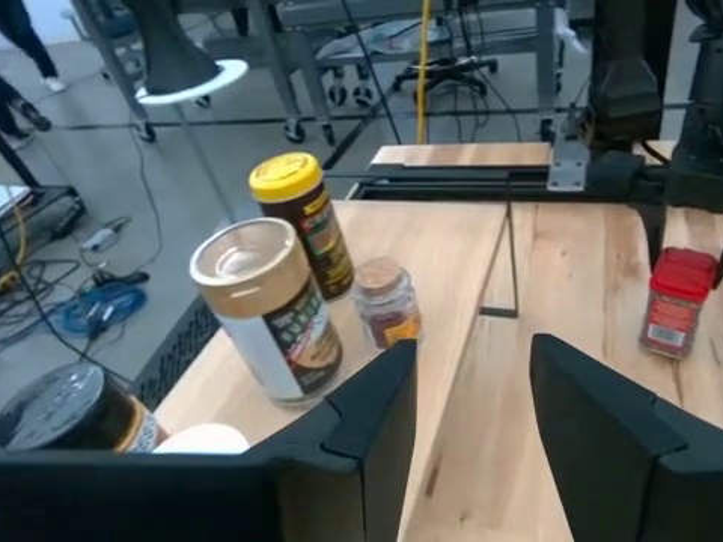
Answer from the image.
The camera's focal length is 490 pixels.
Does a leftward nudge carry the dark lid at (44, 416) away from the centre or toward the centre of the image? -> away from the centre
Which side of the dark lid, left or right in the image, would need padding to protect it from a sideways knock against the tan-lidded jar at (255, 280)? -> right
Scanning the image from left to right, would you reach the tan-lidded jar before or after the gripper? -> before
